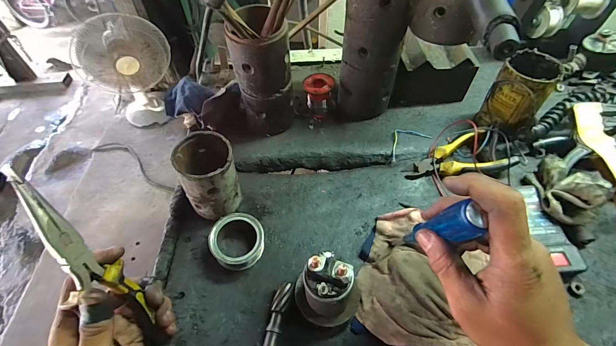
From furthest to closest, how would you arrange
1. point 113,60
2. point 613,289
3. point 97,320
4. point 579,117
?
1. point 113,60
2. point 579,117
3. point 613,289
4. point 97,320

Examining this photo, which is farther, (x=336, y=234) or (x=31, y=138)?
(x=31, y=138)

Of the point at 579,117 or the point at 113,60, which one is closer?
the point at 579,117

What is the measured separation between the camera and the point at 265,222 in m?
0.427

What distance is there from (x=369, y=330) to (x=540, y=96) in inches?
15.21

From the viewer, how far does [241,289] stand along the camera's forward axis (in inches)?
14.92

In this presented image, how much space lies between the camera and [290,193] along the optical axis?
17.97 inches

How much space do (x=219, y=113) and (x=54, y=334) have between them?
0.342 metres

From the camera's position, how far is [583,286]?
0.365m

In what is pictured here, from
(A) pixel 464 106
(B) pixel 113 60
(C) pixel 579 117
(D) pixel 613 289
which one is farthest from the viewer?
(B) pixel 113 60

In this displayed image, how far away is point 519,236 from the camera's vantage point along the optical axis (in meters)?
0.199

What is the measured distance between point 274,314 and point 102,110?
2.637 m

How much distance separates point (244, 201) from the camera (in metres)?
0.446

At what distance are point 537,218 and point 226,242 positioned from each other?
15.97 inches

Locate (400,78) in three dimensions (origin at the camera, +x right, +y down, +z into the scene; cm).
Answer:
(15.3, -15.7, 51.5)

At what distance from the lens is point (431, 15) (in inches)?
15.09

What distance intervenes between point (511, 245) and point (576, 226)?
28.2 cm

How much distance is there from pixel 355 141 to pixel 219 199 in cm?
23.8

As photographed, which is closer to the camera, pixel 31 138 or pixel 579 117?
pixel 579 117

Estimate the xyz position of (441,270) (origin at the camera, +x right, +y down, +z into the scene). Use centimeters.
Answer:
(10.4, 7.7, 24.3)

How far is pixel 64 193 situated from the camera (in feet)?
6.144

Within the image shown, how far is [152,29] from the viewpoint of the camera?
5.049ft

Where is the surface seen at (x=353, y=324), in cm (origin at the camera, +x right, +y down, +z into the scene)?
(5.1, 17.1, 35.0)
